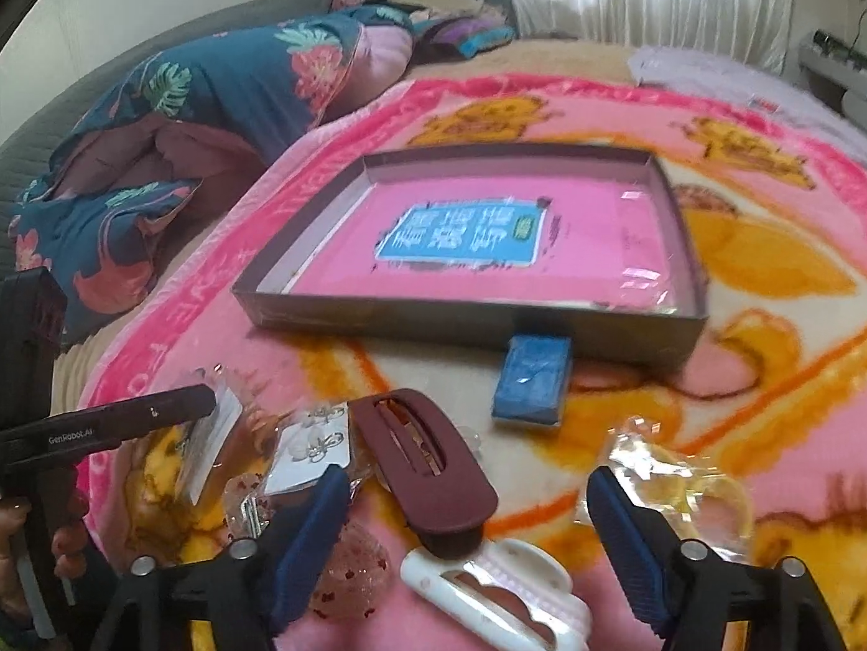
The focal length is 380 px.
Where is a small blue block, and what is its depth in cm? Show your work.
Pixel: (532, 384)
Edge pixels: (500, 374), (567, 384)
Apparent span = √((567 - 500)² + (384 - 374)²) = 68 px
Actual span ≈ 3.1 cm
Depth = focal length · actual span / apparent span = 380 · 3.1 / 68 = 17.3 cm
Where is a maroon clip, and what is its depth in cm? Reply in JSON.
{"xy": [446, 497], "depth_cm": 11.7}
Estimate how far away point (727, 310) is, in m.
0.20
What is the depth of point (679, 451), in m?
0.16
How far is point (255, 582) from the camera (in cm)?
6.4
